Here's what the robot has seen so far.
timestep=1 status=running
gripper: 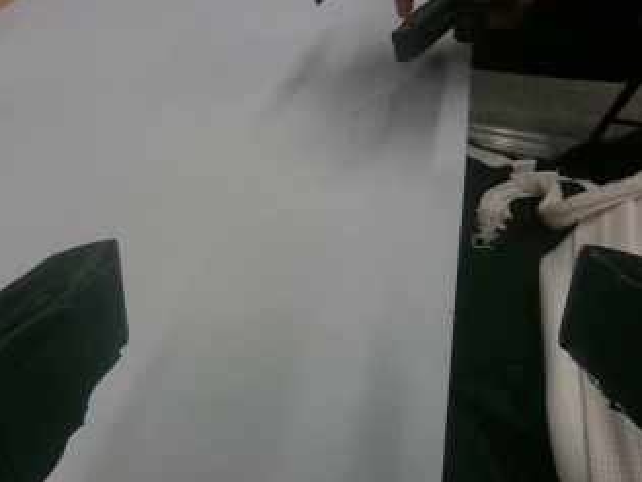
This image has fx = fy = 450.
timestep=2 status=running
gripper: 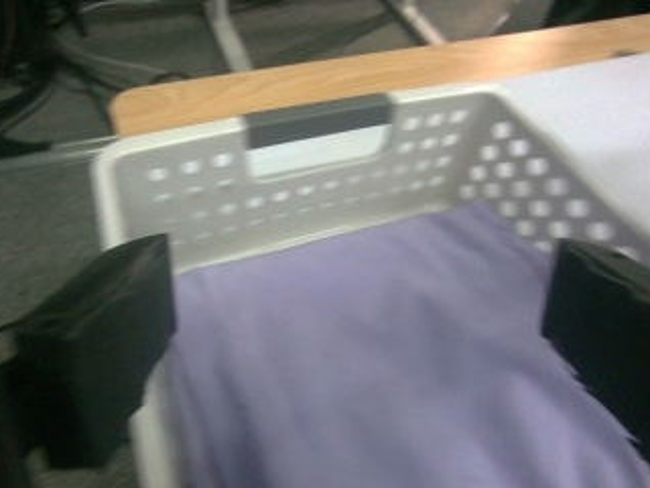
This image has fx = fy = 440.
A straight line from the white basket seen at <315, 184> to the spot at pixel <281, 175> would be 0.022 m long.
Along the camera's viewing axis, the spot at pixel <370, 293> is 0.226 m out.
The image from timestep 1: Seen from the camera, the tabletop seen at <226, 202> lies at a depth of 0.284 m.
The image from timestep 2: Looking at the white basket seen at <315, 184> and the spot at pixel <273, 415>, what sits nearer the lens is the spot at pixel <273, 415>.
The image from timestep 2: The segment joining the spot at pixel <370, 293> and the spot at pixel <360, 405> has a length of 0.058 m.
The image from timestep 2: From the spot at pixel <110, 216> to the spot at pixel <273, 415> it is 0.100 m.
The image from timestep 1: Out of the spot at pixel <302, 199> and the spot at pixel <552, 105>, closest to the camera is the spot at pixel <302, 199>.
